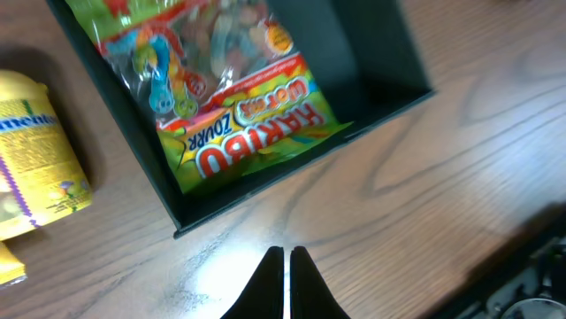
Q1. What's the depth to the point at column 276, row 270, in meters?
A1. ~0.074 meters

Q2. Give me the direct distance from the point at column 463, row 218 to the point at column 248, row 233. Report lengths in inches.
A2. ~9.5 inches

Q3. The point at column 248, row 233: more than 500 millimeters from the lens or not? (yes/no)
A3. no

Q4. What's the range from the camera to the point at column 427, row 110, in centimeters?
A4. ~29.7 centimeters

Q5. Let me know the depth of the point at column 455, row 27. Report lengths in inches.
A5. ~11.9 inches

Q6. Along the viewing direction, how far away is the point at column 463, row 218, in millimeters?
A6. ~317 millimeters

